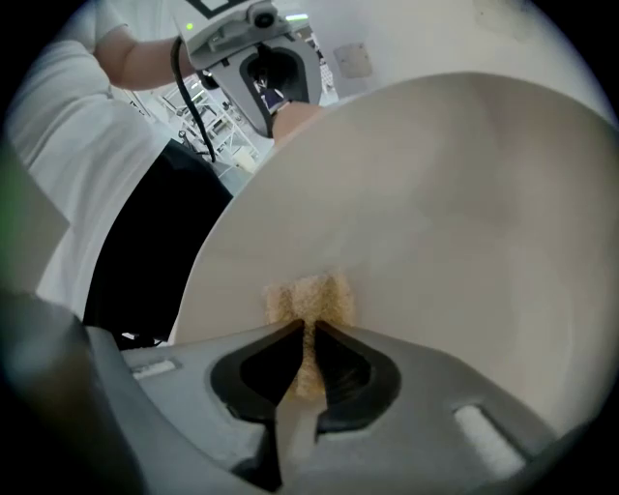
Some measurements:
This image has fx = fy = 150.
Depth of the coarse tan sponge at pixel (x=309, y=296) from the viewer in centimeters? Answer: 11.3 centimetres.
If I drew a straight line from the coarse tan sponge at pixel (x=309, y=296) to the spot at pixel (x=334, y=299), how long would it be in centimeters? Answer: 2.0 centimetres.
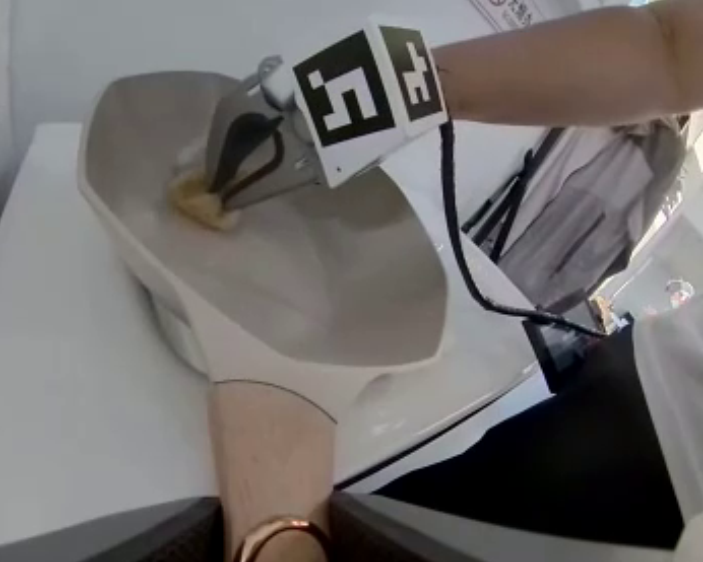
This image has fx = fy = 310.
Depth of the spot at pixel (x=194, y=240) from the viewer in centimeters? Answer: 24.5 centimetres.
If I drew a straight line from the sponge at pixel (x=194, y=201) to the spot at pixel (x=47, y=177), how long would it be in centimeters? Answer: 13.4 centimetres.
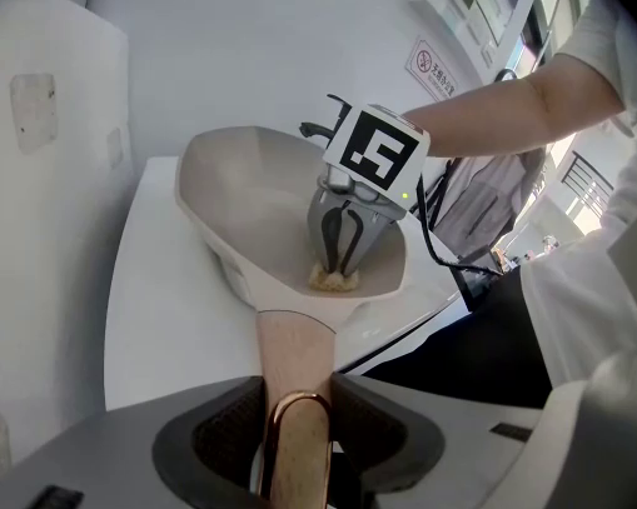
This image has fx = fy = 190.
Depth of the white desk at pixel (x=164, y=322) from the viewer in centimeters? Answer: 11.9 centimetres.
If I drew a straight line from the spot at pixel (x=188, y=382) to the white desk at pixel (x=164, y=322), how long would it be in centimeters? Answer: 5.5 centimetres.
